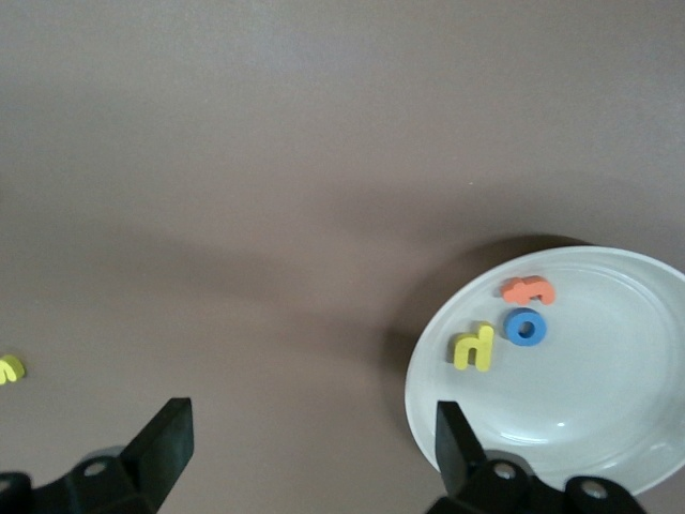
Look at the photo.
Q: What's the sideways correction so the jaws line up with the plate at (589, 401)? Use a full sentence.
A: To line the gripper up with the plate, it needs to move 182 mm right.
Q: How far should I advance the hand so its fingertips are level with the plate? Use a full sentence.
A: For the fingertips to be even with the plate, the arm must advance 115 mm.
